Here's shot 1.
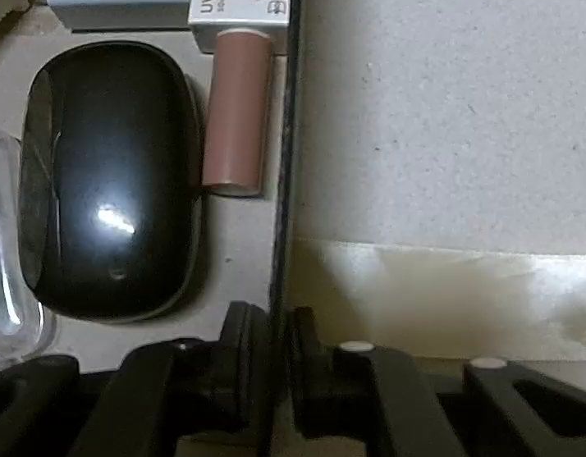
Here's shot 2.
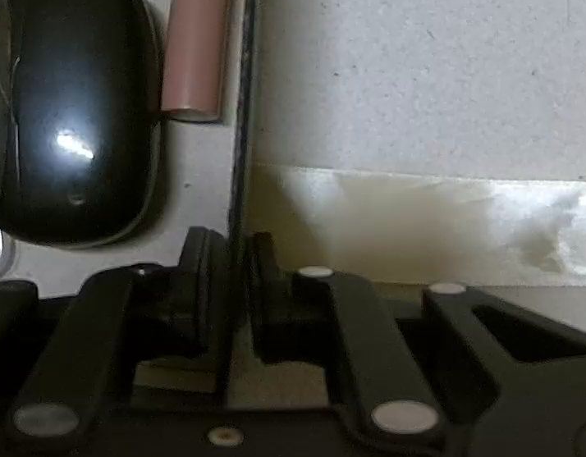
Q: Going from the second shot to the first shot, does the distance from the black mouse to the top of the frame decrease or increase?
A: increase
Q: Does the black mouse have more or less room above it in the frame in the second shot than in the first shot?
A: less
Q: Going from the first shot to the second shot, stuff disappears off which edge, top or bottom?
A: top
